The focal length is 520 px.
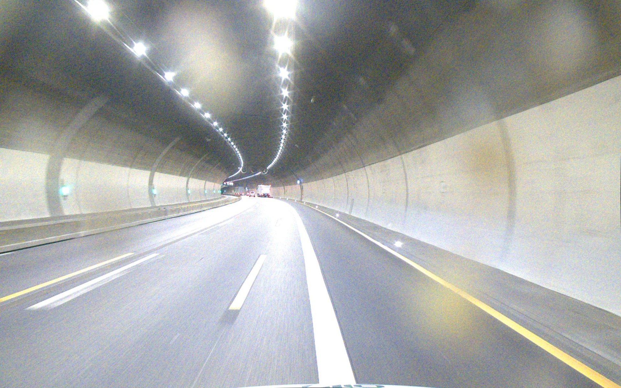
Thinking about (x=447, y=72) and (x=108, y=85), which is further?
(x=108, y=85)

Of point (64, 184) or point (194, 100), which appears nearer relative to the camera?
point (64, 184)

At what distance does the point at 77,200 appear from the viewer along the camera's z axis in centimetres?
2978

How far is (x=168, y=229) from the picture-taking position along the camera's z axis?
21.4m

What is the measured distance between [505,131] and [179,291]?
278 inches

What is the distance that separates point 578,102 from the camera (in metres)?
7.90

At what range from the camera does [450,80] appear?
12305mm

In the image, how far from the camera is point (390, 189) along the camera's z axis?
24508 millimetres

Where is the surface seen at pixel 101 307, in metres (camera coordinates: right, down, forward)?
(-2.86, 1.49, 6.97)

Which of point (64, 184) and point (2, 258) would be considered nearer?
point (2, 258)

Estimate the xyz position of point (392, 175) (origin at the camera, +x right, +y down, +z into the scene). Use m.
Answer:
(3.47, -0.68, 23.67)

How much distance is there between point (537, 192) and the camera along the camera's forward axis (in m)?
9.75

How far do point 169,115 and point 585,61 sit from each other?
3357cm

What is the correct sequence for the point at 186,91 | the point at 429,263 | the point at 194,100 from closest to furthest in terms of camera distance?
the point at 429,263 < the point at 186,91 < the point at 194,100

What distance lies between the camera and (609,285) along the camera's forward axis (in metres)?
7.15

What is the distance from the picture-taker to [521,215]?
34.1 feet

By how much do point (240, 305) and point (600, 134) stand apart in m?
5.66

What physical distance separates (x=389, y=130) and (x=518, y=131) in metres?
10.7

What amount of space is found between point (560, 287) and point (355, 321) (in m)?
3.90

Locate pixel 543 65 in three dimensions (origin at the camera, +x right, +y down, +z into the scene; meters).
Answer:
(3.69, -1.94, 8.47)

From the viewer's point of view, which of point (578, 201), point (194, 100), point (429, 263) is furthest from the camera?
point (194, 100)

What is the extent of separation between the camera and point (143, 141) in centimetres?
3856

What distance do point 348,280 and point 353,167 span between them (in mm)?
26112
